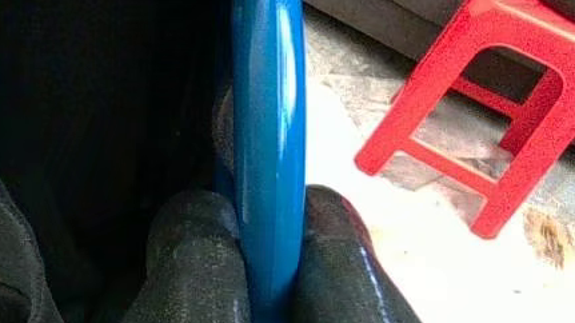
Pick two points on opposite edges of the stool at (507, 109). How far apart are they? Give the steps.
Physical size ≈ 29.1 cm
Edges: (429, 52), (562, 150)
Size in the image = √((562 − 429)² + (150 − 52)²) = 165 px
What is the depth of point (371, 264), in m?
0.07
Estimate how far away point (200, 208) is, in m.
0.08
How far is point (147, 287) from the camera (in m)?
0.07
